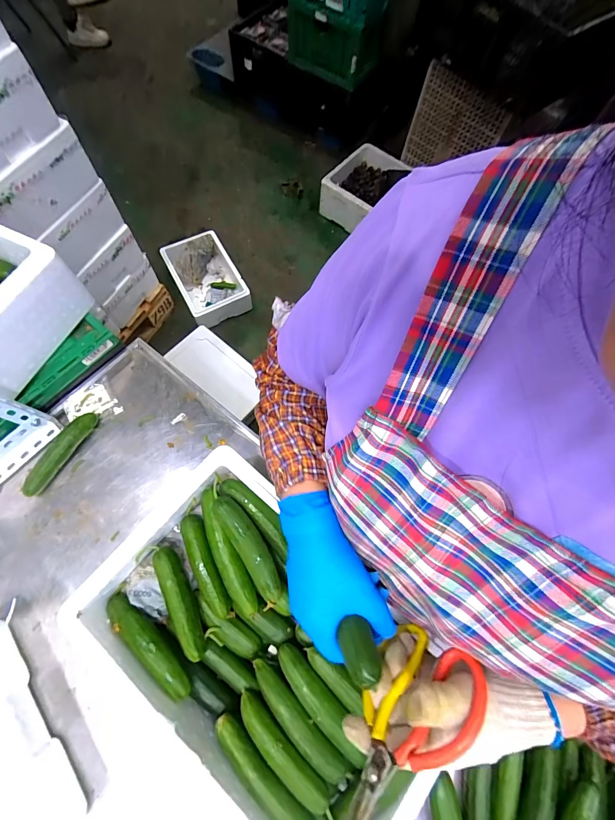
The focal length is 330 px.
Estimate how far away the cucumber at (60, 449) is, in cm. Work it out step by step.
Opposite edges: (92, 412), (24, 495)
Physical span: about 17.4 cm
Span in the image = sqrt((92 - 24)^2 + (495 - 412)^2) = 107 px
Depth = focal length * physical span / span in the image = 330 * 17.4 / 107 = 53.7 cm
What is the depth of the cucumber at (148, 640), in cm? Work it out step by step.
Opposite edges: (110, 596), (189, 696)
Physical span: about 15.6 cm
Span in the image = sqrt((189 - 110)^2 + (696 - 596)^2) = 127 px
Depth = focal length * physical span / span in the image = 330 * 15.6 / 127 = 40.5 cm
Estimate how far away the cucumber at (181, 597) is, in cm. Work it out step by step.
Opposite edges: (163, 546), (198, 662)
Physical span: about 15.2 cm
Span in the image = sqrt((198 - 163)^2 + (662 - 546)^2) = 121 px
Depth = focal length * physical span / span in the image = 330 * 15.2 / 121 = 41.5 cm
